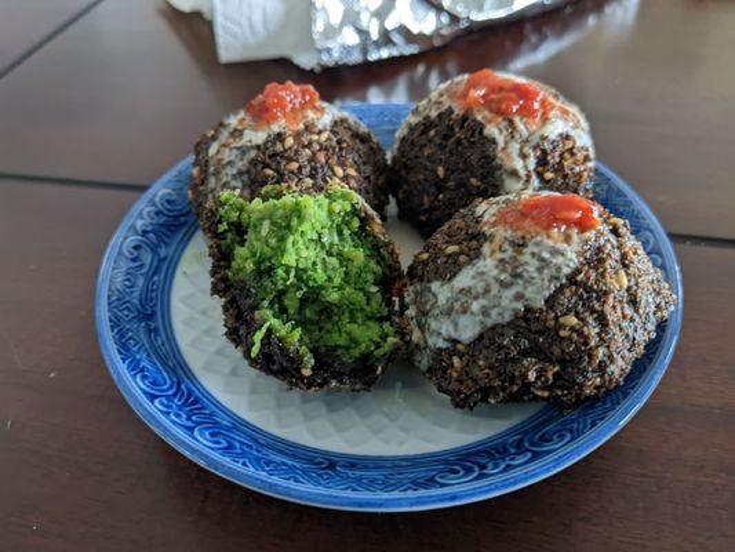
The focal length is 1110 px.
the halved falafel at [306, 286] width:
1.9 inches.
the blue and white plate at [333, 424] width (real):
5.3 inches.
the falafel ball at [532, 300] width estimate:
2.5 inches.
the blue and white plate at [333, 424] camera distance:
11.3 inches.
